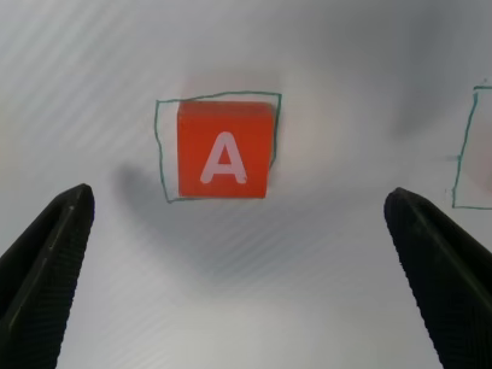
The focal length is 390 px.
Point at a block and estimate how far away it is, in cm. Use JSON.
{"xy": [221, 148], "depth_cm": 12.4}
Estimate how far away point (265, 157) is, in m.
0.125
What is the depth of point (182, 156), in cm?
12.6
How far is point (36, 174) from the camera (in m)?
0.145
